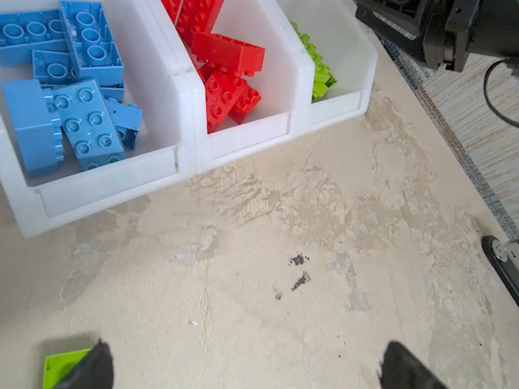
Question: You're looking through the wrist camera. How would you move to aim straight at the red lego located at column 203, row 0?
a. right by 3.6 cm and up by 8.7 cm b. left by 3.6 cm and down by 8.7 cm c. left by 3.6 cm and up by 8.7 cm d. right by 3.6 cm and down by 8.7 cm
Answer: c

Question: You're looking through the wrist camera. How would you move to aim straight at the green lego located at column 60, row 362?
a. right by 10.9 cm and down by 9.2 cm b. left by 10.9 cm and down by 9.2 cm c. left by 10.9 cm and up by 9.2 cm d. right by 10.9 cm and up by 9.2 cm
Answer: b

